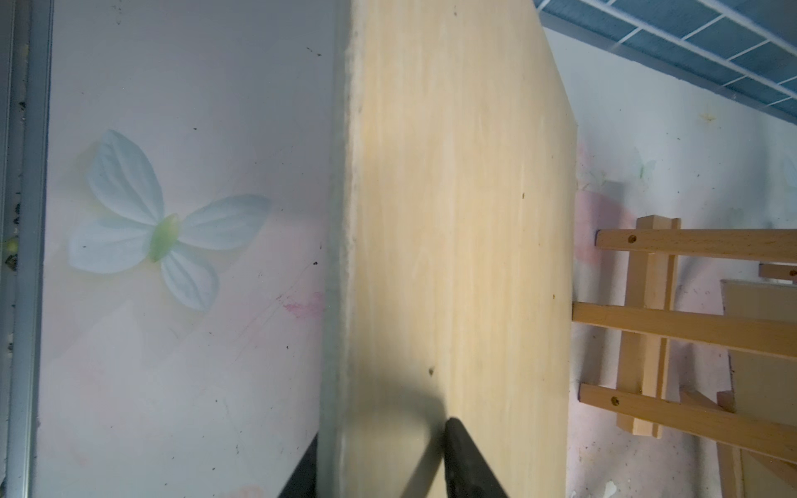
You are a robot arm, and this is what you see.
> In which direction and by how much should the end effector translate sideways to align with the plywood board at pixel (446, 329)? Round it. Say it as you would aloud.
two centimetres right
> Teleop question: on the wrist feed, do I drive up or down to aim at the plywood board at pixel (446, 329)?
up
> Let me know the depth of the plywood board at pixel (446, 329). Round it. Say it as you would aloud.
nine centimetres
